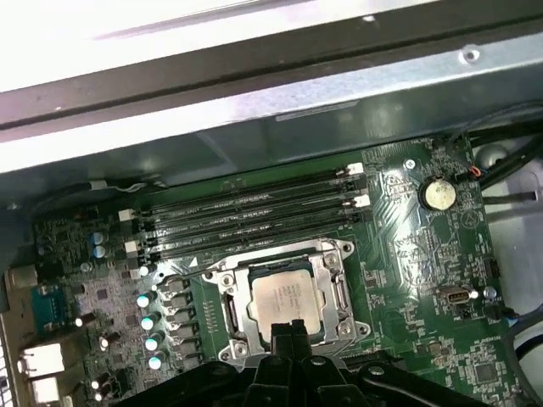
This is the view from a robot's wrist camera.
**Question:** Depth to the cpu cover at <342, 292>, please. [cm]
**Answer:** The depth is 21.8 cm.

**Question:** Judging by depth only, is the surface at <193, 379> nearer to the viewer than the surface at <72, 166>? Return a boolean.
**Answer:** true

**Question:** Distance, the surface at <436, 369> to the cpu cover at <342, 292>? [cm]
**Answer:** About 8.3 cm apart.

